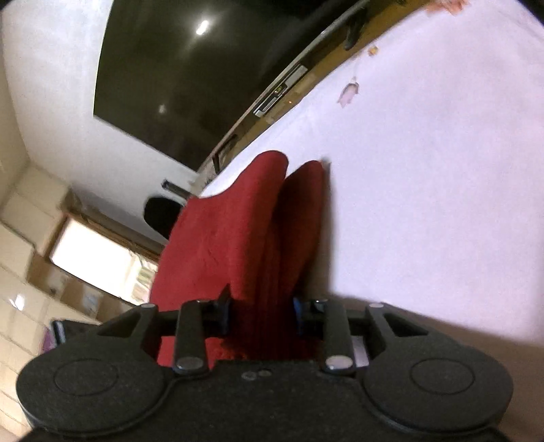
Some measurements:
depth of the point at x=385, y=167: 5.6 inches
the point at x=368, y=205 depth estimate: 5.6 inches
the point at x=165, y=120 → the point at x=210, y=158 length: 10.8 inches
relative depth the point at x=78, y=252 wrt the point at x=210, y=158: 59.7 inches
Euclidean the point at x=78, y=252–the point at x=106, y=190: 51.5 inches
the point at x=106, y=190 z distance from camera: 77.9 inches
